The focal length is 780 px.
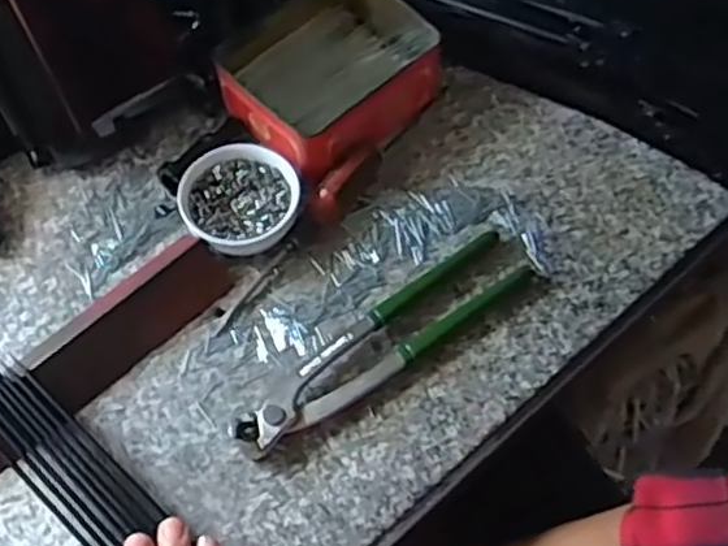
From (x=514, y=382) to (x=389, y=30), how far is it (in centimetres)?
27.3

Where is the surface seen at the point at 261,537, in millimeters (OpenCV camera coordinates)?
(-54, 141, 403)

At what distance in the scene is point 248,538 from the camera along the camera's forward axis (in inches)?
15.82

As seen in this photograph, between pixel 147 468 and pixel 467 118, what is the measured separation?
312 mm

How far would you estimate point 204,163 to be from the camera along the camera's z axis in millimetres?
496

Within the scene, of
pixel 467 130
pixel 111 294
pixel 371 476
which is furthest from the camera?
pixel 467 130

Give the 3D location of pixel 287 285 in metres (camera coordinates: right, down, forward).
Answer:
(-0.047, 0.008, 0.480)

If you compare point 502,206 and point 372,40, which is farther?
point 372,40

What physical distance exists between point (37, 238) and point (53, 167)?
0.055 m

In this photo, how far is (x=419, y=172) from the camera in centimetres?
52.3

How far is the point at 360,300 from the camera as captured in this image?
47.5 centimetres

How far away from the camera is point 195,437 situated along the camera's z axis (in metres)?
0.430

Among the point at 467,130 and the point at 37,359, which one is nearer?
the point at 37,359

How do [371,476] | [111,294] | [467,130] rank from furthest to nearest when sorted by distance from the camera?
1. [467,130]
2. [111,294]
3. [371,476]

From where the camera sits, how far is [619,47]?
0.528m

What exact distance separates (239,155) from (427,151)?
0.125 metres

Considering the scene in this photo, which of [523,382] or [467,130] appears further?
[467,130]

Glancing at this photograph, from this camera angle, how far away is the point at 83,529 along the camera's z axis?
1.280 ft

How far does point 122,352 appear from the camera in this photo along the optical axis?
1.498 feet

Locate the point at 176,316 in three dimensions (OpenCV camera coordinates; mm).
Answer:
(-114, 27, 469)

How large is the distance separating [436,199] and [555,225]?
7.7 centimetres

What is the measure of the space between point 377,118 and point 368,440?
0.211 metres

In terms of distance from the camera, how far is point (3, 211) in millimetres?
508
